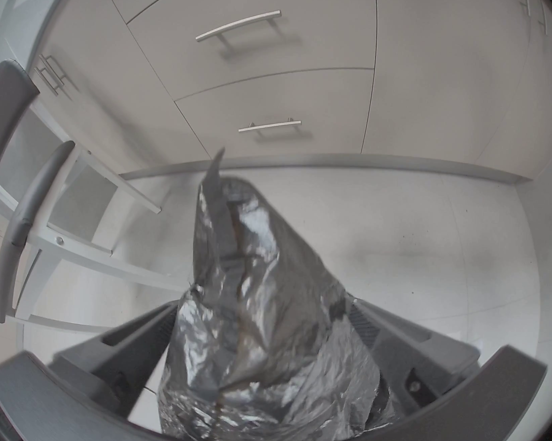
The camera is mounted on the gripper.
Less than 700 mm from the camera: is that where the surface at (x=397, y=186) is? yes
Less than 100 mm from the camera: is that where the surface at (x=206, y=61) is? no
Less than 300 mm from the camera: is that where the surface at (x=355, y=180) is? no
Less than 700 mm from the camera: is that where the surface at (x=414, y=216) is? yes
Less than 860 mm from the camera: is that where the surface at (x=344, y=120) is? yes
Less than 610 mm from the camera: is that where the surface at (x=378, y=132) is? yes
